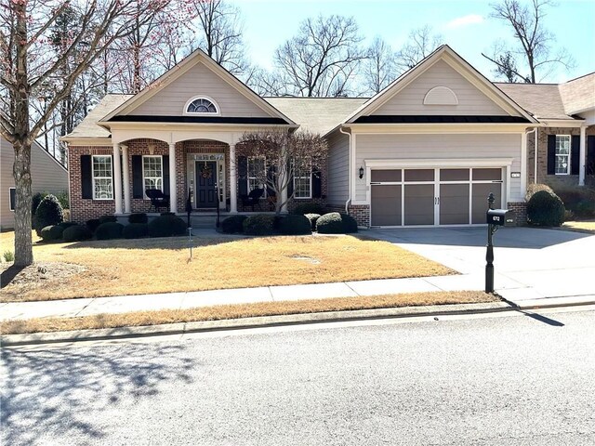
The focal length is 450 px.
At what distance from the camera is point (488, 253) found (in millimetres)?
7566

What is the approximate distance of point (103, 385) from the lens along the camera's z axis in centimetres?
443

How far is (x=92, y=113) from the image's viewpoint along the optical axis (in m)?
21.6

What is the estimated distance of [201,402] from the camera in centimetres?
403

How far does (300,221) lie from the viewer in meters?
15.8

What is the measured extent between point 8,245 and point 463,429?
18417 mm

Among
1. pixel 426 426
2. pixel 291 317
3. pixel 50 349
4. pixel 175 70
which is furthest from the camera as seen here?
pixel 175 70

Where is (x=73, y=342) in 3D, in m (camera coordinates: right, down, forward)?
(-2.91, 1.55, 5.87)

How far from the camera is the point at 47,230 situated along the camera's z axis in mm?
16750

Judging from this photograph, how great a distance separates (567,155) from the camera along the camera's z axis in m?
21.9

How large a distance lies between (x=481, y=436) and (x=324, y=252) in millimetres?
8439

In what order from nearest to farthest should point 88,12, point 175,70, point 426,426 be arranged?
point 426,426 → point 88,12 → point 175,70

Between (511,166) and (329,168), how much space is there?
7615 mm

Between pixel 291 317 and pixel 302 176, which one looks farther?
pixel 302 176

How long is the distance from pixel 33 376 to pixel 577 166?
24.1 meters

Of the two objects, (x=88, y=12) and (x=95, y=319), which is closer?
(x=95, y=319)

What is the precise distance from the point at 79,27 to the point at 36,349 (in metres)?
7.49

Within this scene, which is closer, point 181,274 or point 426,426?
point 426,426

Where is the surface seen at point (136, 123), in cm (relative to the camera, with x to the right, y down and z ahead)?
(-623, -386, 1744)

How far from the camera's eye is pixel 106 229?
15836 millimetres

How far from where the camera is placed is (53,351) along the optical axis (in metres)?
5.49

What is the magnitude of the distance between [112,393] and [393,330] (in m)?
3.52

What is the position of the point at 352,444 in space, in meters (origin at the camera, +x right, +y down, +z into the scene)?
(0.40, 1.62, 3.30)
